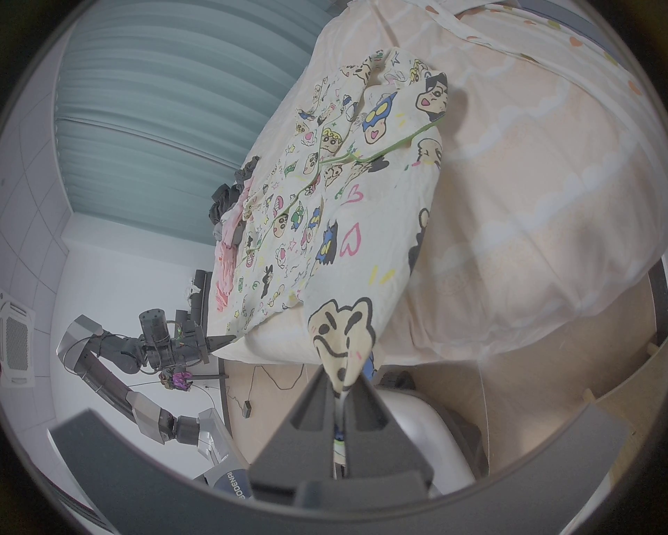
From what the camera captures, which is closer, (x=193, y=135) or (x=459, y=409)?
(x=459, y=409)

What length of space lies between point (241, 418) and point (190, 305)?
1654mm

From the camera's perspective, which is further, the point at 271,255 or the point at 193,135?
the point at 193,135

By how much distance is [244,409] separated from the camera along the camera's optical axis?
136.3cm

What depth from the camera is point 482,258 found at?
102 millimetres

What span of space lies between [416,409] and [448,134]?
0.426m

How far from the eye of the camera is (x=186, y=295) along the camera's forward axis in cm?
212.3

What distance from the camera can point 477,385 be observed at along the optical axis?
0.341 metres

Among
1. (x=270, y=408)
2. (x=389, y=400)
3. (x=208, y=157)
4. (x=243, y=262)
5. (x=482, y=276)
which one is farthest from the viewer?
(x=208, y=157)

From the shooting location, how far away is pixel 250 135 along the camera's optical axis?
1285 millimetres

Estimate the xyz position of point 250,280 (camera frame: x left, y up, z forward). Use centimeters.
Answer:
(20.0, -3.0, 40.9)

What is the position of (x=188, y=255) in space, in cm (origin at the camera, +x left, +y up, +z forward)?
(220.0, 18.9, 225.7)

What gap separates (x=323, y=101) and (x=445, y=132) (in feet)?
1.107

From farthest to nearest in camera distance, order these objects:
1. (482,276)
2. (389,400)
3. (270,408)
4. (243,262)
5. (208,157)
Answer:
(208,157) → (270,408) → (243,262) → (389,400) → (482,276)

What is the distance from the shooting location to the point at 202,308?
7.091 feet

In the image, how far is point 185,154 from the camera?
4.023 feet

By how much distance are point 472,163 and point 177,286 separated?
308.8cm

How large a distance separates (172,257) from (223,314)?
241.8cm

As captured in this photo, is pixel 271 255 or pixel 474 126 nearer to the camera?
pixel 474 126

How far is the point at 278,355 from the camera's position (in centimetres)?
32.0

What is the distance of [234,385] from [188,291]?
1.460 metres

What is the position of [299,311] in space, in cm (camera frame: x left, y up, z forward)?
(5.0, -6.3, 25.1)

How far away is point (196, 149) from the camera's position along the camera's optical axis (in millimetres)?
1239
